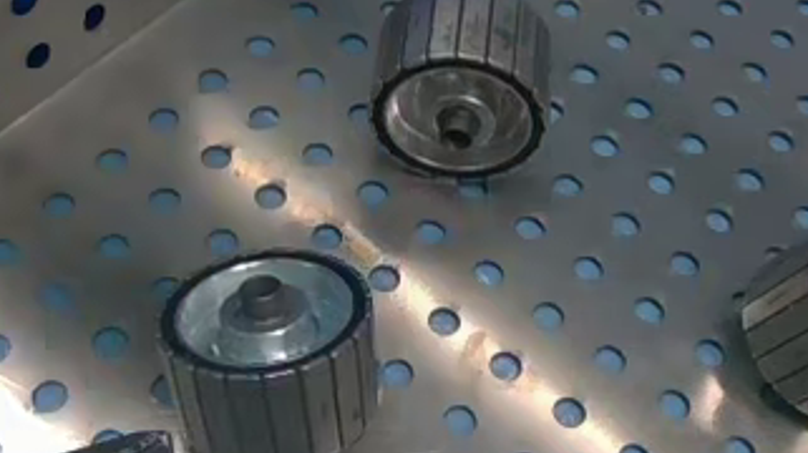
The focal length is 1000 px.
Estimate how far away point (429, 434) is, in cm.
20.5
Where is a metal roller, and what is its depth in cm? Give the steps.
Pixel: (270, 330)
Edges: (169, 370), (374, 352)
Size in pixels = sqrt((374 - 169)^2 + (370 - 352)^2) = 206 px
Real size ≈ 3.7 cm
Distance = focal length * real size / size in pixels = 1000 * 3.7 / 206 = 18.0 cm
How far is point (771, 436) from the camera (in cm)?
21.6
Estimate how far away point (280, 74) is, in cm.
24.4
